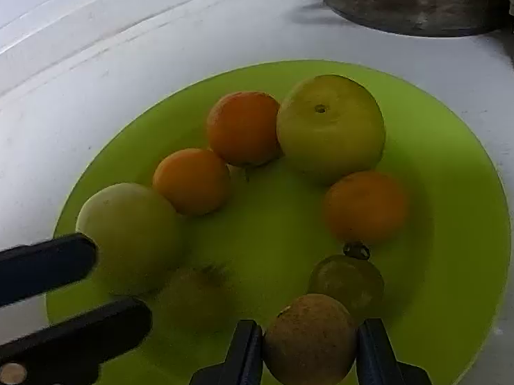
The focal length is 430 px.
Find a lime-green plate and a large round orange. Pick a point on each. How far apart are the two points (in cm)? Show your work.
Lime-green plate: at (443, 270), depth: about 16.5 cm
Large round orange: at (242, 119), depth: about 19.6 cm
Offset in the image plane: about 10.8 cm
Depth offset = 19.6 - 16.5 = 3.1 cm
Straight-line distance = sqrt(offset in the image plane^2 + depth offset^2) = sqrt(10.8^2 + 3.1^2) = 11.2 cm
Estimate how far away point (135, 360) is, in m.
0.16
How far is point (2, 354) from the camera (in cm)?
8.3
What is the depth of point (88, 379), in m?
0.10
